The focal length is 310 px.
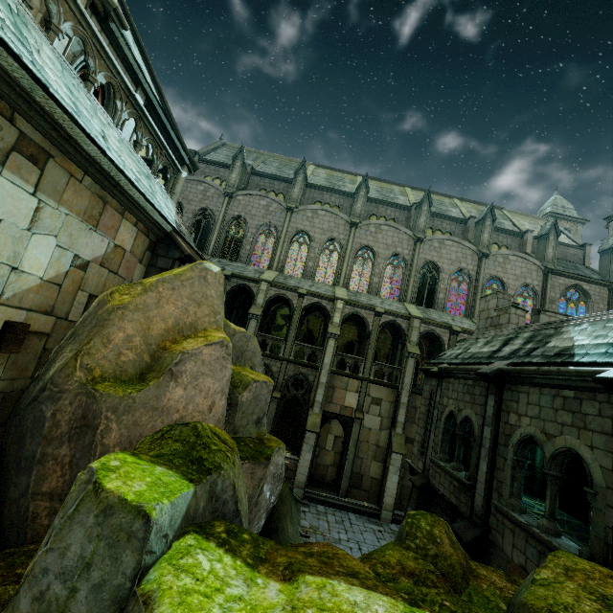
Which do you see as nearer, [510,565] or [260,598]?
[260,598]

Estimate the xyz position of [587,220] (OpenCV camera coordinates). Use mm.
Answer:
(39697, -12105, 43281)

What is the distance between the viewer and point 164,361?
4984 mm

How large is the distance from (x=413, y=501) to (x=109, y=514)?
12.3 meters

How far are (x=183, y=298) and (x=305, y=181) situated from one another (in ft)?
84.0

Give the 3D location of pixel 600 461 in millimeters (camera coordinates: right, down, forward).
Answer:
(5380, 2835, 5617)

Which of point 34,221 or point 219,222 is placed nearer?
point 34,221

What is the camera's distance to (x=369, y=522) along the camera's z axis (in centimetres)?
1959

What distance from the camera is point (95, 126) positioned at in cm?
588

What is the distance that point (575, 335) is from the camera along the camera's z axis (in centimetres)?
781

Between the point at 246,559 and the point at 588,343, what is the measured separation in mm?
8507

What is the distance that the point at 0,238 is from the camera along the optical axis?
449 cm

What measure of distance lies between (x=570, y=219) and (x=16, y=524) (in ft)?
193

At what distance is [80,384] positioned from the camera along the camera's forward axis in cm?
414

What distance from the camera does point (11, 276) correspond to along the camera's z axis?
15.7 ft

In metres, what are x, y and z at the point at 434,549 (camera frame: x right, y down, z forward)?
(2.05, 3.88, 4.90)

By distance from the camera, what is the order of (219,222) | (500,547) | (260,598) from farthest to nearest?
(219,222) > (500,547) > (260,598)

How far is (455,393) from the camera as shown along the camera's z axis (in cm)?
1112

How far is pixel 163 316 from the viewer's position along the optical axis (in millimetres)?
5570

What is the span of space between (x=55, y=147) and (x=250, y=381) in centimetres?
539

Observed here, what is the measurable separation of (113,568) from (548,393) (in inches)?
336

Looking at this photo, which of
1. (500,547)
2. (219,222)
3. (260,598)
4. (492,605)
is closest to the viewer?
(260,598)

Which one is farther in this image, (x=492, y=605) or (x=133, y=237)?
(x=133, y=237)
